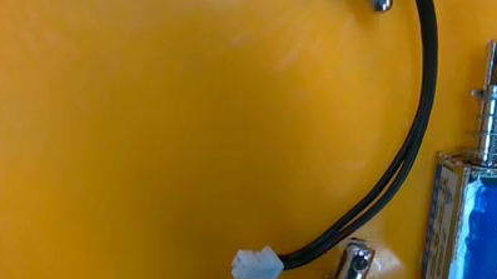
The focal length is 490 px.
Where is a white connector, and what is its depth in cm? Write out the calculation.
Pixel: (268, 265)
Edges: (232, 264), (282, 264)
Size in the image = 282 − 232 = 50 px
Real size ≈ 1.1 cm
Distance = focal length × real size ÷ size in the image = 490 × 1.1 ÷ 50 = 10.8 cm
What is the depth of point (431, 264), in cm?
10.0
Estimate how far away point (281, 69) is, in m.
0.093
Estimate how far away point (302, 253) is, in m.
0.103
